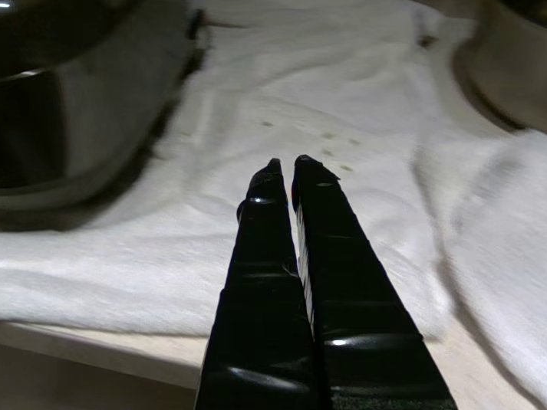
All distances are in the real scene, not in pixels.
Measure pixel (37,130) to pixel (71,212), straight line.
10.7cm.
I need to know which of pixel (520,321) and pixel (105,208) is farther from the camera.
Pixel (105,208).
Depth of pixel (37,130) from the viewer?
31.7cm.
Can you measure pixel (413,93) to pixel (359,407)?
51.4cm.
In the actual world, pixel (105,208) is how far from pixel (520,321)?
32.0cm.
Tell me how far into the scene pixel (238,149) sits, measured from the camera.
45.9cm.
